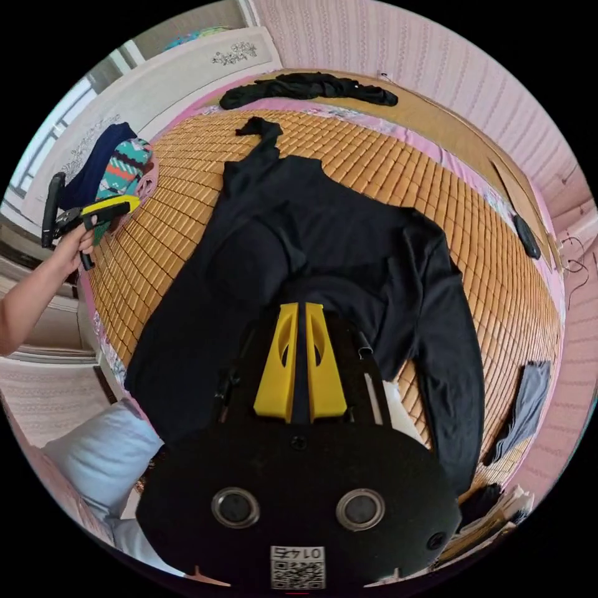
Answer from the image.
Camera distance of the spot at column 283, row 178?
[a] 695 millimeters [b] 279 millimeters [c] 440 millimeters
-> [b]
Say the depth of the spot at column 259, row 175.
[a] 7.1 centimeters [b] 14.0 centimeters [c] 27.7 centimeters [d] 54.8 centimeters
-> [c]
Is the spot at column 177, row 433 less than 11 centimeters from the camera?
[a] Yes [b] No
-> [b]
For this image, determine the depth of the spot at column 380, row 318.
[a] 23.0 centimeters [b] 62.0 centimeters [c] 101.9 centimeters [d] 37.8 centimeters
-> [a]
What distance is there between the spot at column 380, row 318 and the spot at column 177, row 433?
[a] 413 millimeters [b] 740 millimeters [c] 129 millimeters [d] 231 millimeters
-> [a]
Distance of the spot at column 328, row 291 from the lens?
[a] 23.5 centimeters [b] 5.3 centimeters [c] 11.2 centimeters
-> [a]
